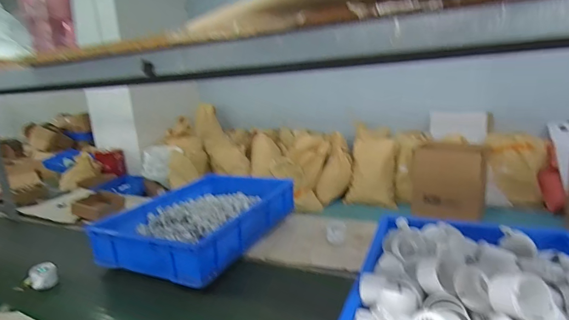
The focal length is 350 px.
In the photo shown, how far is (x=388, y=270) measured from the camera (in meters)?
0.678

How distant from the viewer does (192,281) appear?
0.884 m

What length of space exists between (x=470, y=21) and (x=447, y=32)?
0.067 ft

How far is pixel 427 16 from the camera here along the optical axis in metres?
0.316

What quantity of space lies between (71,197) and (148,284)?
735 millimetres

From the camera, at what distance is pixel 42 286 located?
3.151ft

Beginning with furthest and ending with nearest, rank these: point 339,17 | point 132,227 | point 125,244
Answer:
point 132,227
point 125,244
point 339,17

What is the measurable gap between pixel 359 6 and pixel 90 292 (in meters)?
1.114

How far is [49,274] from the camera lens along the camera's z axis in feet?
3.187

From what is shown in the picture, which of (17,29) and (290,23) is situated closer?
(290,23)

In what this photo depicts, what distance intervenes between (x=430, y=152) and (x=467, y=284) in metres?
2.385

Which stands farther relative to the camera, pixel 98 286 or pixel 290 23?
pixel 98 286

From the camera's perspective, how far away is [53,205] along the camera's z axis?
1524 millimetres

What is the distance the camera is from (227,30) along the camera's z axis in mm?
389

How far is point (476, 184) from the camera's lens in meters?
2.564

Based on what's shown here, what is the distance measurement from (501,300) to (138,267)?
882mm

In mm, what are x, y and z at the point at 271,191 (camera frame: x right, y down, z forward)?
(-47, 116, 1294)

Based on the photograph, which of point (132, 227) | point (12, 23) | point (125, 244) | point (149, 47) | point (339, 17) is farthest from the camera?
point (132, 227)

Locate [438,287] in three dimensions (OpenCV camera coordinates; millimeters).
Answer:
(228, 190, 521)

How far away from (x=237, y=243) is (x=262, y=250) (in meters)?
0.084

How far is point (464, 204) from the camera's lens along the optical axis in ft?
8.621

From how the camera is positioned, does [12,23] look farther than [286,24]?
Yes

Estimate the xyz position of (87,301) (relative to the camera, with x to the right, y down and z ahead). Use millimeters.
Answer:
(-593, 427, 1058)
